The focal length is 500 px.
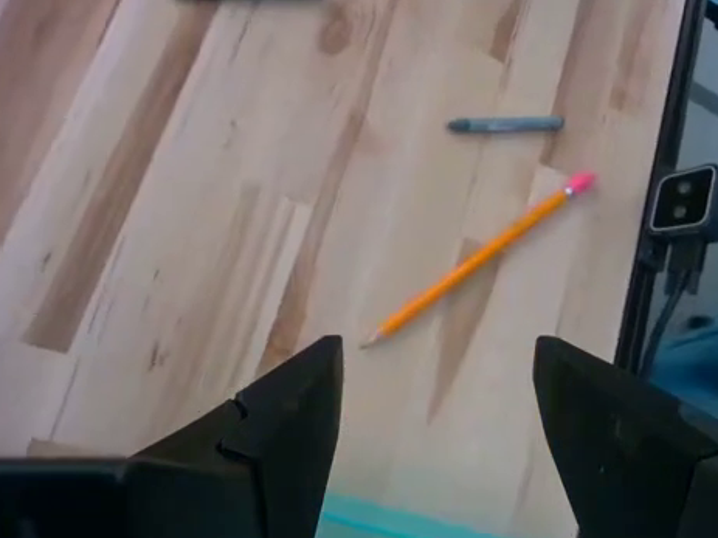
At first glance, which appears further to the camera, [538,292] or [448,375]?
[538,292]

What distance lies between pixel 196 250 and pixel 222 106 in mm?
82

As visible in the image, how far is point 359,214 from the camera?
30.0 cm

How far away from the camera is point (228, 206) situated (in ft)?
0.93

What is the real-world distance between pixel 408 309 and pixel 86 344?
0.17 metres

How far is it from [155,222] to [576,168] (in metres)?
0.27

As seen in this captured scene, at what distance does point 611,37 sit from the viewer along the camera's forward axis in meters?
0.36

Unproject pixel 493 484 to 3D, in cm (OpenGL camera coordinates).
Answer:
(8.4, -13.4, -30.4)

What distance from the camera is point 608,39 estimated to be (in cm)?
36.3

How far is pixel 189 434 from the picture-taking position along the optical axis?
66 mm

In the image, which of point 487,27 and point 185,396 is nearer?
point 185,396

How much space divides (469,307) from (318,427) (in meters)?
0.24

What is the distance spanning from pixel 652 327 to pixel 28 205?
38.6 centimetres

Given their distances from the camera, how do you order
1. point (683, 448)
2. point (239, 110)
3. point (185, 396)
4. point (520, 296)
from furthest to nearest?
point (520, 296)
point (239, 110)
point (185, 396)
point (683, 448)

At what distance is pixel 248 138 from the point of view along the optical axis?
11.36 inches

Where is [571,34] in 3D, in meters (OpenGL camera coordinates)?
(0.155, 0.171, -0.355)

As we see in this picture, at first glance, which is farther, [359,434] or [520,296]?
[520,296]

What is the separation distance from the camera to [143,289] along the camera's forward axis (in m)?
0.27

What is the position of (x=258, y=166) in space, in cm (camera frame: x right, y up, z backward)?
(-5.6, 5.7, -28.8)

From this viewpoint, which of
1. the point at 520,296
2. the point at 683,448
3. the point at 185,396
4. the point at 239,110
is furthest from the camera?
the point at 520,296

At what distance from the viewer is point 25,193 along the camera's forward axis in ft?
0.85

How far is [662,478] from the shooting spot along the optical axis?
0.06 m
